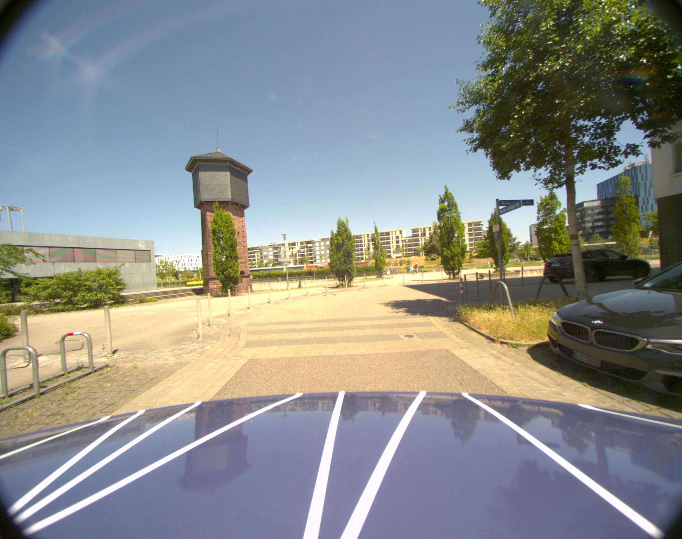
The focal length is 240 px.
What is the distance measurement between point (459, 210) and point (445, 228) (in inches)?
65.6

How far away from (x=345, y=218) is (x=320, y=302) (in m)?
8.04

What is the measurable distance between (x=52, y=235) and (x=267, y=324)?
41.5 m

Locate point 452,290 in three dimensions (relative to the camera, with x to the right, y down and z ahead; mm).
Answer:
(6160, 1032, 13370)

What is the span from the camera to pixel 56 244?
99.9ft

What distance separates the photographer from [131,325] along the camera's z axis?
8.63m

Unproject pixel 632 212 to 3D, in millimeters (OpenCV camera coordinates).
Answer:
(24760, -5055, 20449)

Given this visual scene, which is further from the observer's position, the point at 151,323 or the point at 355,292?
the point at 355,292

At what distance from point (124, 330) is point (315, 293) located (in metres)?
10.1

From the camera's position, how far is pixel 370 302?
1098 cm

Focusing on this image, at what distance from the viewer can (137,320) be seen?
31.9 ft

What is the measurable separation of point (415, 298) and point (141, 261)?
45.3m

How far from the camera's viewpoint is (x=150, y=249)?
39851 mm

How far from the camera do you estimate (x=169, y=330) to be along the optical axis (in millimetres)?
7307

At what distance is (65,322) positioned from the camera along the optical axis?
11.1m

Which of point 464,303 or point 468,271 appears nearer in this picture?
point 464,303

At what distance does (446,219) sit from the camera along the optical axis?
19.6 m

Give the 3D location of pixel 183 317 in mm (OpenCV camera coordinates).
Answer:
(-6417, 1828, 9661)

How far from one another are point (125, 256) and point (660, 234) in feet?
172

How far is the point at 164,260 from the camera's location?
48.7 meters

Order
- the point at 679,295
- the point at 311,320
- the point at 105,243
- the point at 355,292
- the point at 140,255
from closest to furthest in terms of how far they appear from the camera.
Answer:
1. the point at 679,295
2. the point at 311,320
3. the point at 355,292
4. the point at 105,243
5. the point at 140,255

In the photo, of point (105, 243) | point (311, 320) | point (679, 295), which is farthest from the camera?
point (105, 243)

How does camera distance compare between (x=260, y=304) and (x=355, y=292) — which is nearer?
(x=260, y=304)
